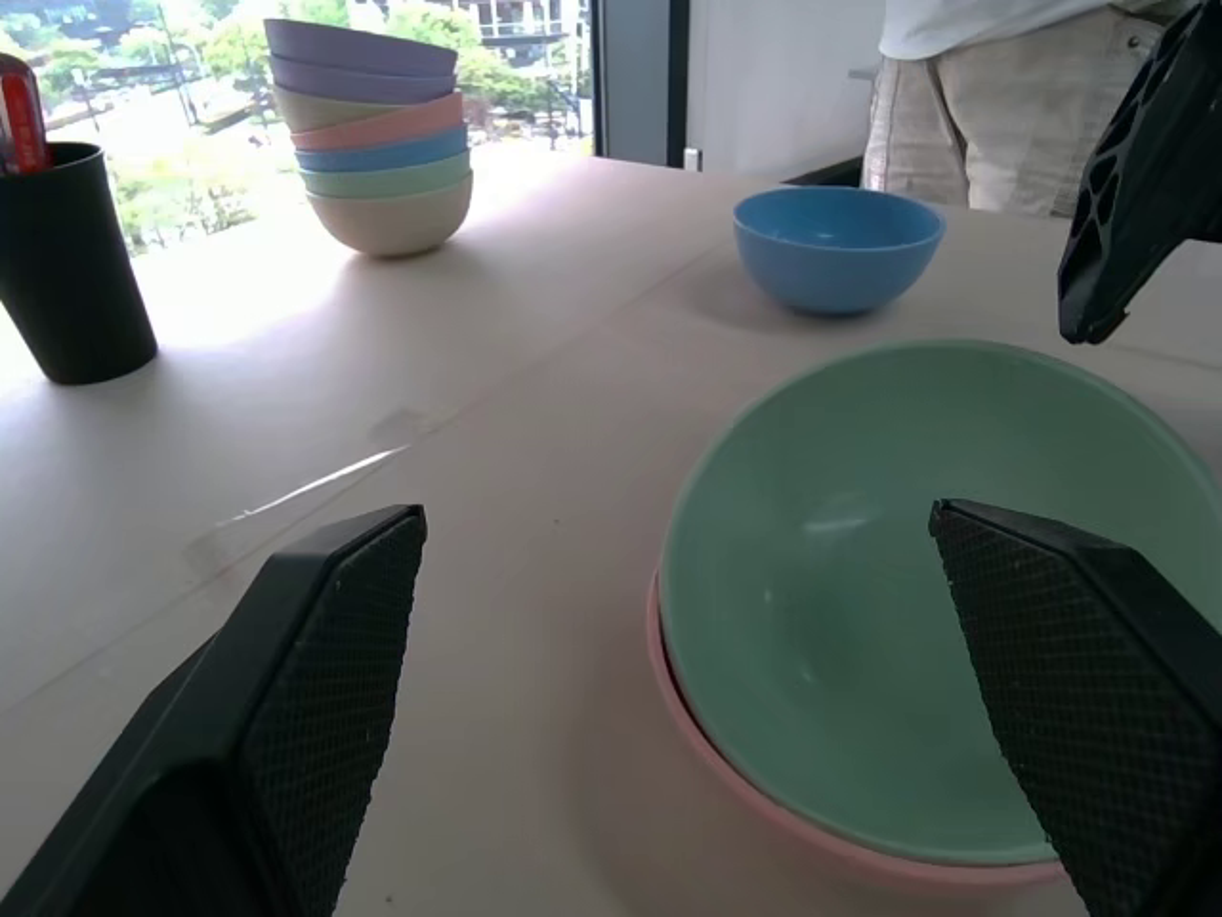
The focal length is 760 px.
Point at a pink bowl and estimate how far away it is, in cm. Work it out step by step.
Pixel: (413, 123)
Endpoints: (303, 150), (462, 108)
Apparent size = √((462 − 303)² + (150 − 108)²) = 164 px
True size ≈ 11.3 cm
Distance = focal length × true size / apparent size = 760 × 11.3 / 164 = 52.4 cm
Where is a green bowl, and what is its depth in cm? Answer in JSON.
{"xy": [816, 648], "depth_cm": 22.3}
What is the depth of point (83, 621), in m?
0.28
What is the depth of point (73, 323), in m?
0.41
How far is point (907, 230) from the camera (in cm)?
46.5
